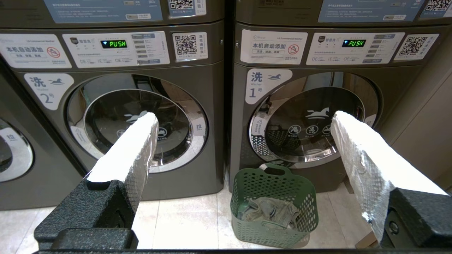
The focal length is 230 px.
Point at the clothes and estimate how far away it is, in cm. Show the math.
Pixel: (268, 211)
Edges: (246, 206), (295, 218)
Size in the image = √((295 - 246)² + (218 - 206)²) = 50 px
True size ≈ 26.1 cm
Distance from the camera = focal length · true size / size in the image = 230 · 26.1 / 50 = 120.1 cm
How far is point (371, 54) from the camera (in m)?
0.715
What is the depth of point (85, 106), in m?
0.819
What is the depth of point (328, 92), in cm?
83.7
